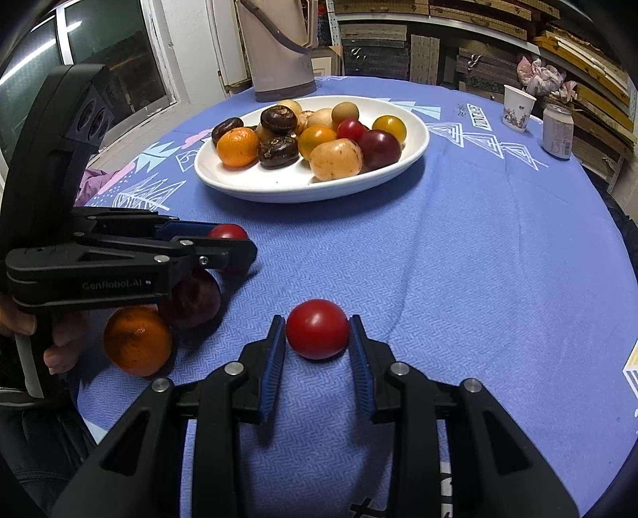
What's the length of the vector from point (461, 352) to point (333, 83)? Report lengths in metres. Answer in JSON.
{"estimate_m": 0.655}
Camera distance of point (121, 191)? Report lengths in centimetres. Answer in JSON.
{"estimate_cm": 31.0}
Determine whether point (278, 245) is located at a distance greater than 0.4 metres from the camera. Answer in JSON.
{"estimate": false}
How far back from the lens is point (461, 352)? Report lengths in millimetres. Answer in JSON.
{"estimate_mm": 109}
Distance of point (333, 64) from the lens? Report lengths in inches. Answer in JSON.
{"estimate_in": 41.8}
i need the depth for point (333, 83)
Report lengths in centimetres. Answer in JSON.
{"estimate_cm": 51.3}
